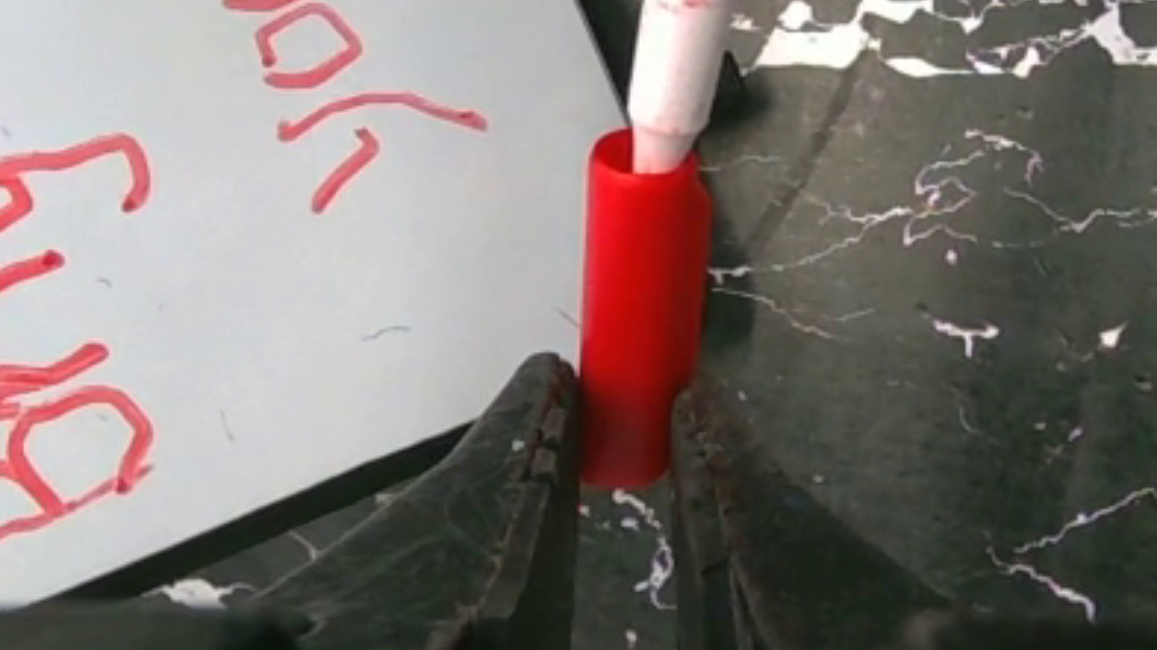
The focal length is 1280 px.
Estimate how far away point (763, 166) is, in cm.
33.4
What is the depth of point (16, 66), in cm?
23.8
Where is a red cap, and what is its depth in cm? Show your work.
Pixel: (643, 207)
Opposite edges: (584, 307), (702, 313)
Apparent span = √((702 - 584)² + (313 - 307)²) = 118 px
Real span ≈ 1.2 cm
Depth = focal length × real span / apparent span = 1280 × 1.2 / 118 = 13.0 cm
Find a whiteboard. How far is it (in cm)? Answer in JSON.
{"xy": [63, 72], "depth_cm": 24.3}
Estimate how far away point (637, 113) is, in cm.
12.3
